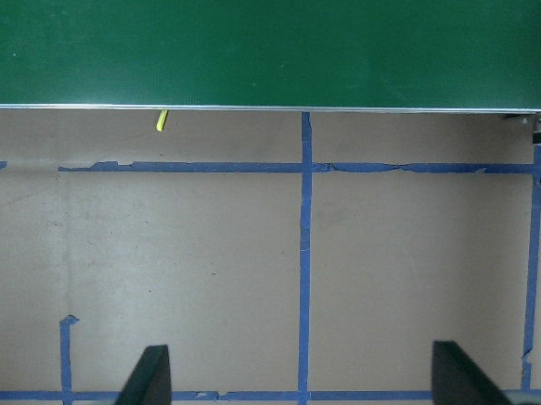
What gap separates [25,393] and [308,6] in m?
0.480

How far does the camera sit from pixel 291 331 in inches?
17.96

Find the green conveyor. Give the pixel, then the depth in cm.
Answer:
[264, 40], 36.0 cm

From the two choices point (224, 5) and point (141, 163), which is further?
point (141, 163)

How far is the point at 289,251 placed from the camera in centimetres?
44.9

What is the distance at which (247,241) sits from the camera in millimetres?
447

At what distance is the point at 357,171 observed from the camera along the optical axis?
0.443 m

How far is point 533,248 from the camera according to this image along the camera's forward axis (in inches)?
17.92

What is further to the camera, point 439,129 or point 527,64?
point 439,129

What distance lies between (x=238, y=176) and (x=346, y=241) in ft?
0.432

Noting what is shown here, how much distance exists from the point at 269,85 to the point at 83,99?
0.156 metres

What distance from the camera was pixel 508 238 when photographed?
0.453 m

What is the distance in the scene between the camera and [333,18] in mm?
360

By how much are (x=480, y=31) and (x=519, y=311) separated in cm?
29.3

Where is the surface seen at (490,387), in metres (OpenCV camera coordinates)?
(0.059, 0.050, 0.115)

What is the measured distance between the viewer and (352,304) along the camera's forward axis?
0.455 metres

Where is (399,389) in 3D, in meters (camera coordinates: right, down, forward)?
(0.139, 0.202, 0.464)
